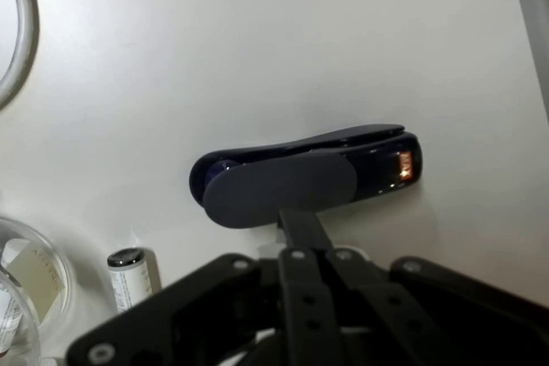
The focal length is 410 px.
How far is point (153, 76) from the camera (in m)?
0.253
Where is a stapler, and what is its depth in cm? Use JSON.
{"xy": [316, 173], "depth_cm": 21.2}
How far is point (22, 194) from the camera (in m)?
0.269
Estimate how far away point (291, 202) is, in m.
0.215
